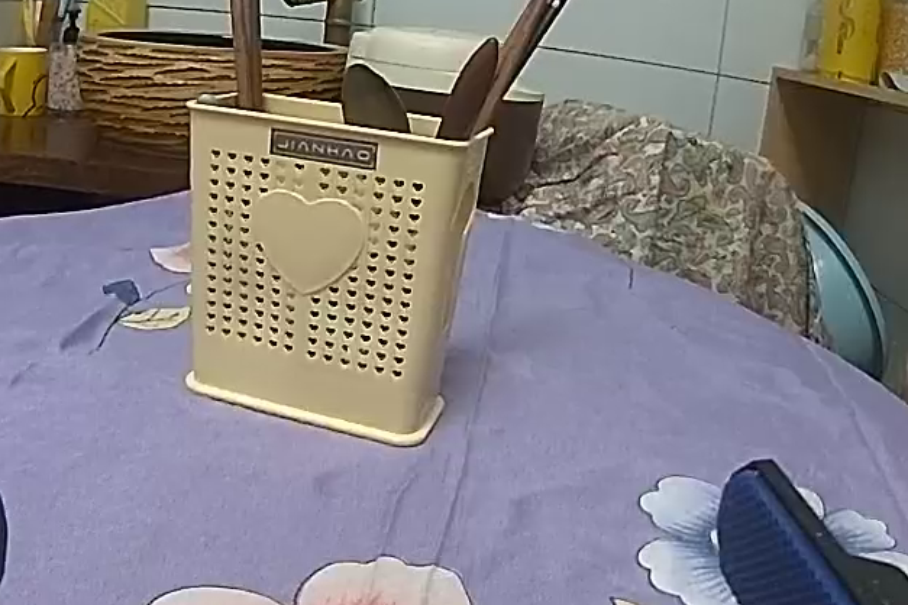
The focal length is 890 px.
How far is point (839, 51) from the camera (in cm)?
119.9
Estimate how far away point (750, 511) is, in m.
0.101
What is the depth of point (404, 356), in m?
0.425
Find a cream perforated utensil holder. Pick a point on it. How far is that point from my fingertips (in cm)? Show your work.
Where the fingertips would meet: pixel (368, 463), depth ≈ 12.9 cm
Cream perforated utensil holder: pixel (328, 265), depth ≈ 42.5 cm
Forward = object depth - fingertip depth = 42.5 - 12.9 = 29.6 cm
Right of the fingertips ≈ -1.7 cm
Down from the fingertips ≈ -1.4 cm
Total distance = sqrt(forward^2 + right^2 + down^2) = sqrt(29.6^2 + (-1.7)^2 + (-1.4)^2) = 29.7 cm
